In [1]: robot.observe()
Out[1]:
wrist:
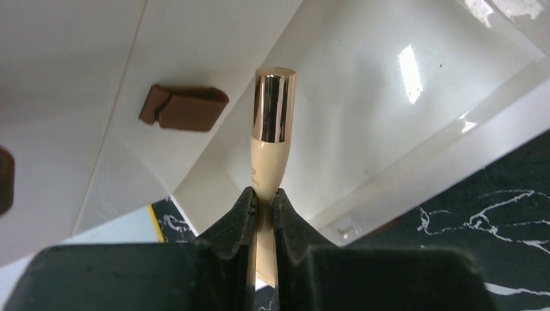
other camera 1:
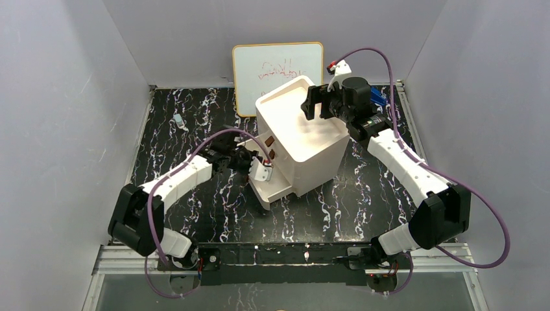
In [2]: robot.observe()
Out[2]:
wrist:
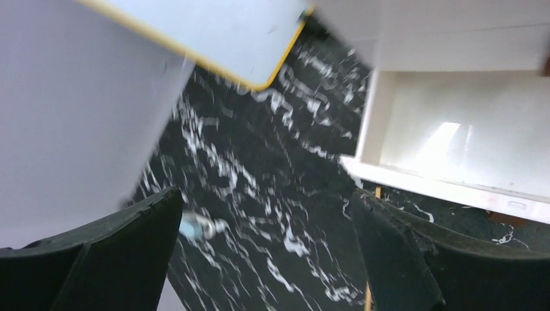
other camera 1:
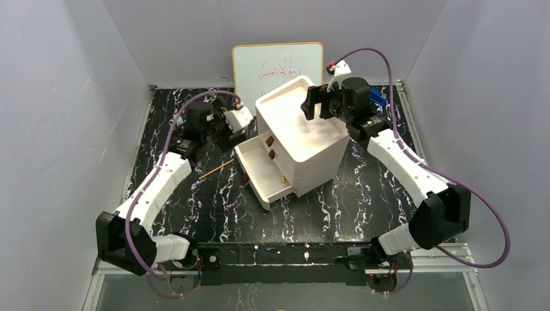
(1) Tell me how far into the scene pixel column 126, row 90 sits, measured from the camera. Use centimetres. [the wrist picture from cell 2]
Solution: About 48.9 cm
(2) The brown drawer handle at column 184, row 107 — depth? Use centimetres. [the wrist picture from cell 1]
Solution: About 11.9 cm
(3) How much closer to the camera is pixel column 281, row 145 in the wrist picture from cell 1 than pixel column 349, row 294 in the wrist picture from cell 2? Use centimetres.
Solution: 22.5 cm
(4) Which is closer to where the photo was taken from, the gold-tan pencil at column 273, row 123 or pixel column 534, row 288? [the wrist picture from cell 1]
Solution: The gold-tan pencil at column 273, row 123
